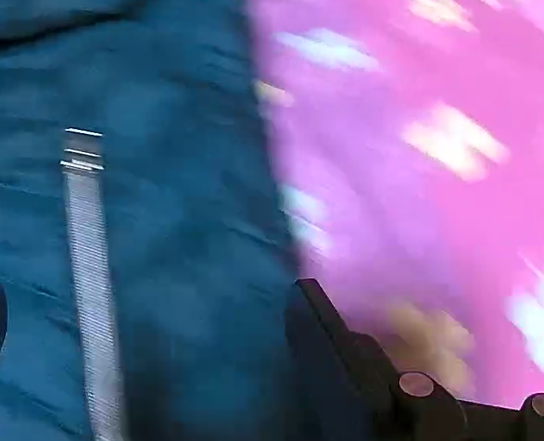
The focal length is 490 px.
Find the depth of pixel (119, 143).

about 0.24 meters

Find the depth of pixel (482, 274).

about 0.21 meters

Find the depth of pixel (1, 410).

about 0.18 meters

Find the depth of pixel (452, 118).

about 0.25 meters

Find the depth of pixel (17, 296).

about 0.21 meters

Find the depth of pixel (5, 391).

about 0.19 meters

